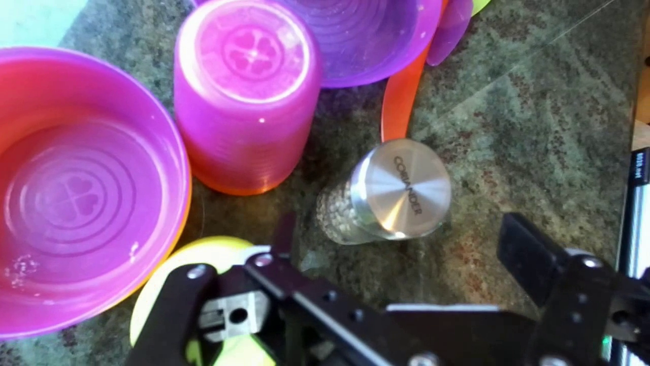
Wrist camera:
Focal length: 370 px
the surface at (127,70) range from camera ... 22.9 cm.
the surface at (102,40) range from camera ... 22.8 cm.
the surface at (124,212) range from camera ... 19.6 cm.
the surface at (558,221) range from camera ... 29.0 cm.
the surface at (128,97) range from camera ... 17.9 cm.
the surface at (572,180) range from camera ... 30.2 cm.
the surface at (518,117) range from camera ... 30.1 cm.
